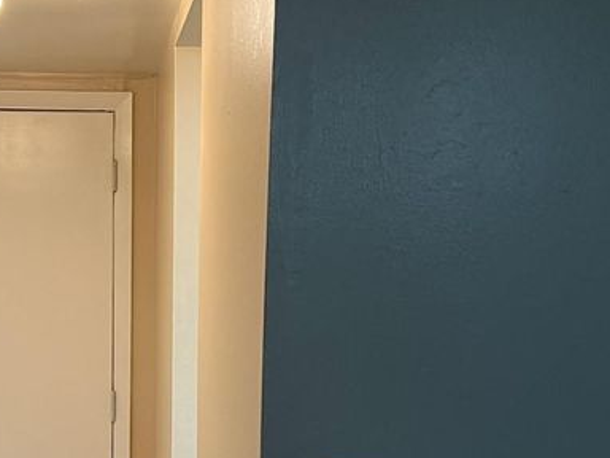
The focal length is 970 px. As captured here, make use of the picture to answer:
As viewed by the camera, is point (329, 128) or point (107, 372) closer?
point (329, 128)

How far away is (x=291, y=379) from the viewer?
3.58 ft

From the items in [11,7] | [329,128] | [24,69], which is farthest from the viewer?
[24,69]

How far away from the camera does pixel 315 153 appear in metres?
1.11

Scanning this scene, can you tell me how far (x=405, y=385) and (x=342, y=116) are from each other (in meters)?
0.31

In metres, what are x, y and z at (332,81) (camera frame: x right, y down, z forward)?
(0.03, -0.16, 1.12)

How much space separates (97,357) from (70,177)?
0.61 metres

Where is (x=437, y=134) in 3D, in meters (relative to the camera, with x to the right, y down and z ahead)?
(0.14, -0.10, 1.14)

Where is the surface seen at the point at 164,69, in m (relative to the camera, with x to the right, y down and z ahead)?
(-0.43, -0.48, 3.00)

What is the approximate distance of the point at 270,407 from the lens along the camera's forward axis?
3.57 feet

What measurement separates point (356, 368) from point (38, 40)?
191 cm

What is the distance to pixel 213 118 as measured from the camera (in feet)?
5.41

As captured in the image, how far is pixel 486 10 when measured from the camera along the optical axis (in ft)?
3.80

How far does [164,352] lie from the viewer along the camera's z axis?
274 cm

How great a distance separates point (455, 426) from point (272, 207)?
0.32 m

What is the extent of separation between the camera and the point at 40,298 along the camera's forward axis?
10.4ft

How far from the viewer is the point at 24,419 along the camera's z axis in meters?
3.13

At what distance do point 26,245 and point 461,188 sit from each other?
229cm

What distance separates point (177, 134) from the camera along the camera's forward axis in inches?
100

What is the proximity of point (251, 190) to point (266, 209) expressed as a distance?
0.38 feet

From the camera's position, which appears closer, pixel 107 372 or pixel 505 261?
pixel 505 261

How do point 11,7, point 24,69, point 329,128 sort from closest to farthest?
1. point 329,128
2. point 11,7
3. point 24,69
